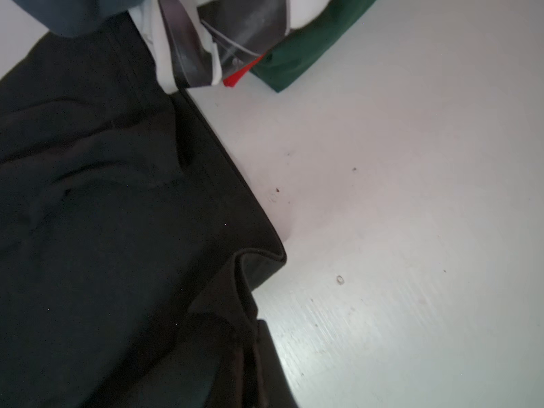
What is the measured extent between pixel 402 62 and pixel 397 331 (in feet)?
0.562

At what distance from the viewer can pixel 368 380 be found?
16.3cm

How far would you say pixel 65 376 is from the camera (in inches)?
6.18

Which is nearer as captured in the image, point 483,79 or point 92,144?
point 92,144

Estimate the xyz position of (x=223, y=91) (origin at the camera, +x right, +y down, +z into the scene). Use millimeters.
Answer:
(-37, -78, 167)

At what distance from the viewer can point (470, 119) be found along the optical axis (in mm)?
168

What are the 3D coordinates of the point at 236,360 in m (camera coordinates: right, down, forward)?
(-0.011, 0.045, 0.069)

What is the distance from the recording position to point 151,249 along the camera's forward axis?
0.162m

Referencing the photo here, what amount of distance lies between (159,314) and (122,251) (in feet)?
0.172

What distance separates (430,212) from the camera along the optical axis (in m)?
0.166

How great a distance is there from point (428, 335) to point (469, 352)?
0.084ft

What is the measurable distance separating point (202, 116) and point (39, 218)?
0.147 m

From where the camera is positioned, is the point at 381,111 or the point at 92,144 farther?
the point at 381,111

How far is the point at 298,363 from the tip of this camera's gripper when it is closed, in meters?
0.092

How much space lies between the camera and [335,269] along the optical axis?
0.165 meters

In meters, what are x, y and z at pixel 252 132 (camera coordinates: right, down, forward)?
(-0.015, -0.049, 0.166)

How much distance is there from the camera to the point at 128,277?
0.530ft

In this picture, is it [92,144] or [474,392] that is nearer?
[92,144]

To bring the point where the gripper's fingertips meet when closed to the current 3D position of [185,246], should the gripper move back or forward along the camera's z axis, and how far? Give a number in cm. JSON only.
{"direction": "forward", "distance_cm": 6.9}

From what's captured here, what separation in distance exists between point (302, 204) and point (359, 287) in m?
0.065

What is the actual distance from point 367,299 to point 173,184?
0.511ft

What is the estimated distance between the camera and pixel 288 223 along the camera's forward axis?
165 millimetres

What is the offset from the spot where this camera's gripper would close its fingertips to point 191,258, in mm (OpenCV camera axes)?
(-47, -12, 68)

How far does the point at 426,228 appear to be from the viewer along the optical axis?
16.6cm

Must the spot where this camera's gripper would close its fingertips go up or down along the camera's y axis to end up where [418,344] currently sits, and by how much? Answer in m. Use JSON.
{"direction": "down", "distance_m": 0.037}
